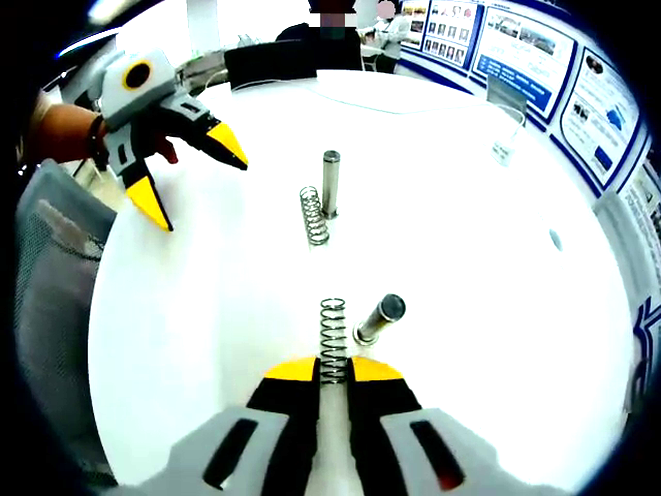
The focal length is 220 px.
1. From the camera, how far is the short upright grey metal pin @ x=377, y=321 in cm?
8.9 centimetres
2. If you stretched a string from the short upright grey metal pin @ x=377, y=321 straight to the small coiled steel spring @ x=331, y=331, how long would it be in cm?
4.9 centimetres
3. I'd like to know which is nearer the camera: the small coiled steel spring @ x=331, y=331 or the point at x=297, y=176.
the small coiled steel spring @ x=331, y=331
